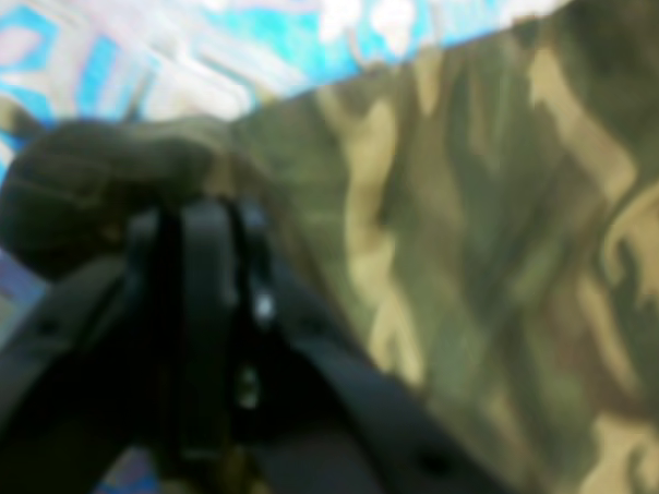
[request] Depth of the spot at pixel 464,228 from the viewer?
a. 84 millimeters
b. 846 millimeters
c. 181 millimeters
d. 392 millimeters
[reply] c
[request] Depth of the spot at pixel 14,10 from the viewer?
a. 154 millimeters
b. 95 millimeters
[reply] a
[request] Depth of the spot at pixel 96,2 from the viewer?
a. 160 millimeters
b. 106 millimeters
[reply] a
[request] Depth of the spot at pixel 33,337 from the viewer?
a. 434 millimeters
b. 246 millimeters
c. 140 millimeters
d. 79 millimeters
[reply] d
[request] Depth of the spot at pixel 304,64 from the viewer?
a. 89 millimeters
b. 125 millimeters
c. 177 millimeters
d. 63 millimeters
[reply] c
